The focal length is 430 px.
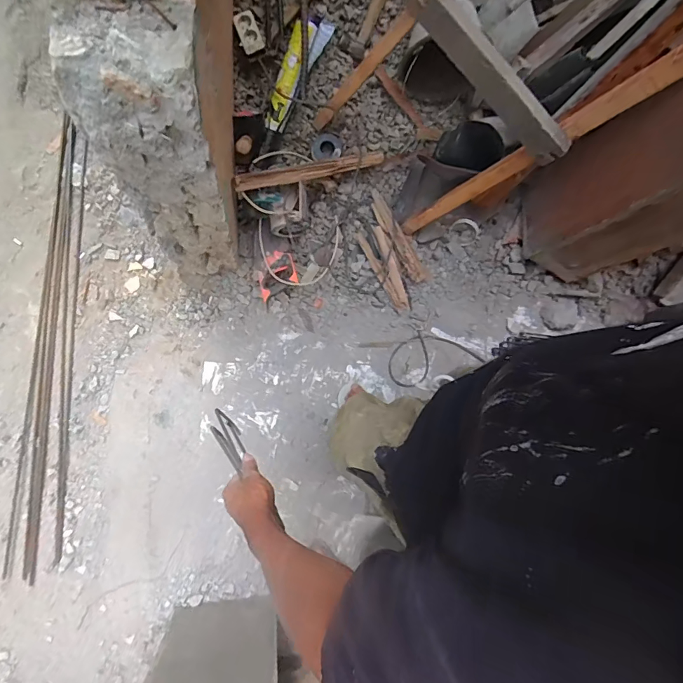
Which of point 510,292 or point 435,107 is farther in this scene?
point 510,292

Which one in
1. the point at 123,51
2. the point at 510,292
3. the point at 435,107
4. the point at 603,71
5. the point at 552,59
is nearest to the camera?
the point at 123,51

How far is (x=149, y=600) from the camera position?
3.926ft

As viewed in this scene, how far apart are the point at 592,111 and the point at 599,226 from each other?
0.450 metres

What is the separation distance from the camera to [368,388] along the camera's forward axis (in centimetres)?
137.5

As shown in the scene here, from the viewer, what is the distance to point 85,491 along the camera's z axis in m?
1.244

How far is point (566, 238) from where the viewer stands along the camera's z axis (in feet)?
4.337

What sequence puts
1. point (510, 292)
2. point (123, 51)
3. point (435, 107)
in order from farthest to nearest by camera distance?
point (510, 292) > point (435, 107) > point (123, 51)

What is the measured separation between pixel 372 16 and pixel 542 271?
96.4 cm

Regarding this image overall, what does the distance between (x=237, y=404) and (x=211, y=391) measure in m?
0.088

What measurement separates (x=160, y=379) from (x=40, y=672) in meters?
0.871

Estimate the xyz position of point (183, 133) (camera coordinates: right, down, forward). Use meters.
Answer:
(-0.238, -0.313, 0.603)

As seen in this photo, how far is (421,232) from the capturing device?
1.378 meters

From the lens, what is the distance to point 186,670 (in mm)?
884

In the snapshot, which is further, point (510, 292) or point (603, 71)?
point (510, 292)

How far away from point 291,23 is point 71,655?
1875 millimetres

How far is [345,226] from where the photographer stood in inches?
52.67

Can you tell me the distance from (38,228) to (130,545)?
41.71 inches

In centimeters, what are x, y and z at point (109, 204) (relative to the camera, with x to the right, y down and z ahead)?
(-80.6, -47.7, 138.1)

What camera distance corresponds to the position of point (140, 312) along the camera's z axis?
4.383 feet

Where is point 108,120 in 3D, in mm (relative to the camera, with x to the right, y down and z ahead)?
(-324, -307, 546)

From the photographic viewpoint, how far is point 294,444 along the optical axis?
1.314 m

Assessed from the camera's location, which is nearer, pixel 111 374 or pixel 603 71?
pixel 603 71
